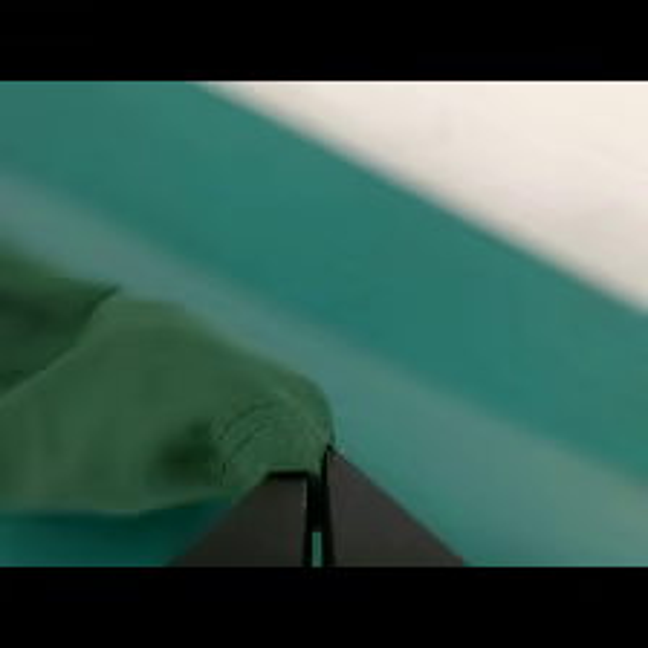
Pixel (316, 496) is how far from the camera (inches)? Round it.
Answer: Estimated at 6 in.
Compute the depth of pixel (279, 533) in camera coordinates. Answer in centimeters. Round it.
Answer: The depth is 12 cm.
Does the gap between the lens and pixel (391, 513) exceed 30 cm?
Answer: Nope.
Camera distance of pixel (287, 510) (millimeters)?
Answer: Depth: 126 mm.
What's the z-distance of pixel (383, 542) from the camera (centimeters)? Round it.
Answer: Maybe 11 cm.
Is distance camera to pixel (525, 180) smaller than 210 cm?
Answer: Yep.
